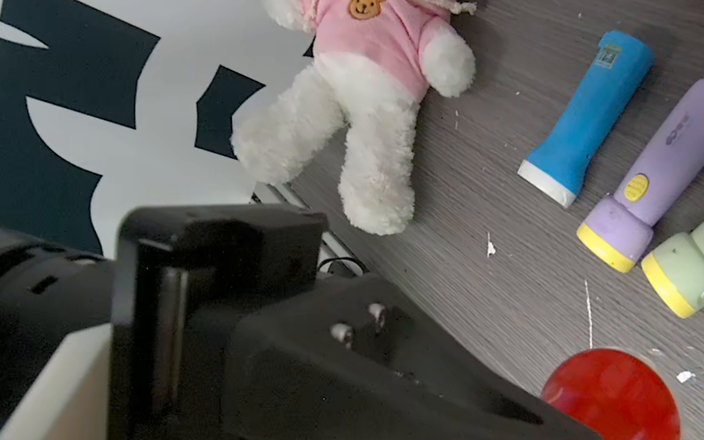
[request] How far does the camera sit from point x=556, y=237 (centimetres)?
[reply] ~40.8 centimeters
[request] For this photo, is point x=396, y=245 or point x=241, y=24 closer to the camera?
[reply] Point x=396, y=245
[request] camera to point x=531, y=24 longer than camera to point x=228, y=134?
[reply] Nope
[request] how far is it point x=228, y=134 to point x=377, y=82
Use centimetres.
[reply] ~27.6 centimeters
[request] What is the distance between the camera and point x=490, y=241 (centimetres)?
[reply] ~46.3 centimeters
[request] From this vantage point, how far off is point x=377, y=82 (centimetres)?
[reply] ~50.5 centimeters
